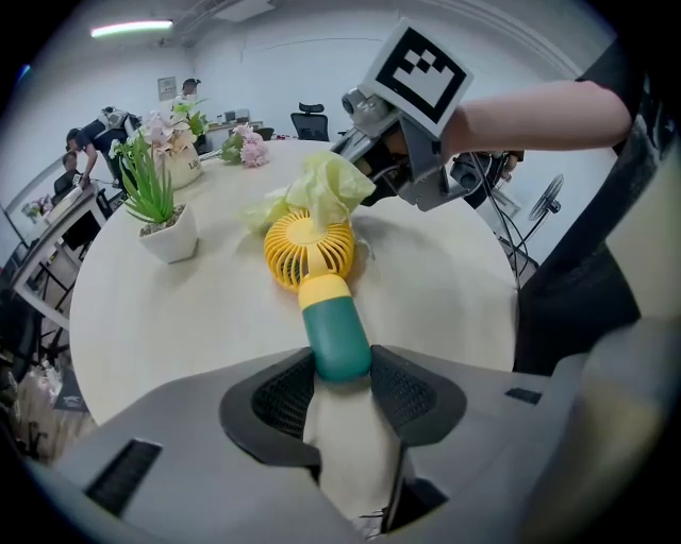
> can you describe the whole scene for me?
it's a wide fisheye view of a round white table in a bright room, with a potted green plant and some flowers on the left. in the middle, one gripper has hold of a handheld fan while a person's arm with another gripper device, marked with a black and white tag, reaches in from the right. there are people, desks and an office chair in the background.
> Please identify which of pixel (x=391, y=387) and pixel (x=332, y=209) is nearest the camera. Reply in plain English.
pixel (x=391, y=387)
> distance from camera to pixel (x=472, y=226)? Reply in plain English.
It's 0.306m away.
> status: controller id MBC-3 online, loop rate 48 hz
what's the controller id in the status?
MBC-3
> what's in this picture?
a gripper is holding a small yellow and green handheld fan over a white table, with a second gripper device holding a pale yellow-green cloth or bag near the fan's head.
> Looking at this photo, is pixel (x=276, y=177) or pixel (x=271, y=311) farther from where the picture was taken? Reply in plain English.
The more distant is pixel (x=276, y=177).
